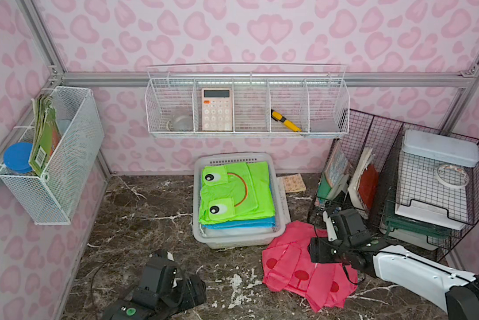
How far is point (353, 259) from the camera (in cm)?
69.2
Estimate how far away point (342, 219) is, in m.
0.739
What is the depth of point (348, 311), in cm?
90.0
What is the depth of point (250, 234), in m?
0.977
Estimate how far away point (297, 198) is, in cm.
115.7
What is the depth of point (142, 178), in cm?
123.0
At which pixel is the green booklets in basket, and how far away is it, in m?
(47, 131), 0.743 m
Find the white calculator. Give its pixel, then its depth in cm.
(216, 112), 95.9 cm
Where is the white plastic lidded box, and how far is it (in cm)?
(428, 185), 90.7 cm
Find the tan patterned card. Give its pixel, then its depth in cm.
(292, 183), 119.1 cm
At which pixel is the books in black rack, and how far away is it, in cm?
(363, 189), 107.6 cm
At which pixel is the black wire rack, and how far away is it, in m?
(427, 184), 0.914 m
